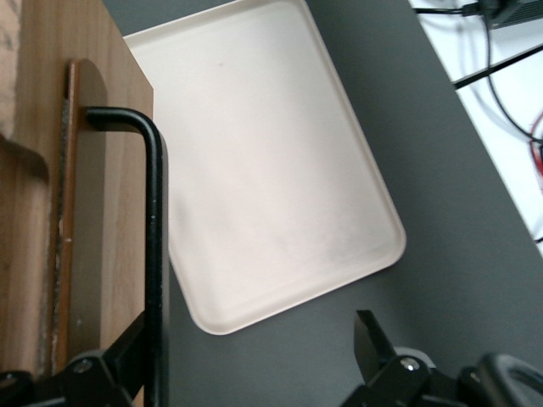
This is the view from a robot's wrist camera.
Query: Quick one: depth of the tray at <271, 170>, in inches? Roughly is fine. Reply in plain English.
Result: The tray at <271, 170> has a depth from the camera of 16 inches.
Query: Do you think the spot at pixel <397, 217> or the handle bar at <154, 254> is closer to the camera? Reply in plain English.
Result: Of the spot at pixel <397, 217> and the handle bar at <154, 254>, the camera is closer to the handle bar at <154, 254>.
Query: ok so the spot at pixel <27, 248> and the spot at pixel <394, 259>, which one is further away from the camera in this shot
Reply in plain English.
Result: Of the spot at pixel <27, 248> and the spot at pixel <394, 259>, the camera is farther from the spot at pixel <394, 259>.
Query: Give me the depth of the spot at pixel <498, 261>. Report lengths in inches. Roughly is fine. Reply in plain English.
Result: The spot at pixel <498, 261> sits 16 inches from the camera.
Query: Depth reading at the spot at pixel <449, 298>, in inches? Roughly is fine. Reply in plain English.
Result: The spot at pixel <449, 298> appears at a camera distance of 16 inches.
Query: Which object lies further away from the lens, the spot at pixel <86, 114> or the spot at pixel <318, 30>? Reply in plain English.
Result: Ranking the spot at pixel <86, 114> and the spot at pixel <318, 30> by depth, the farther comes out as the spot at pixel <318, 30>.
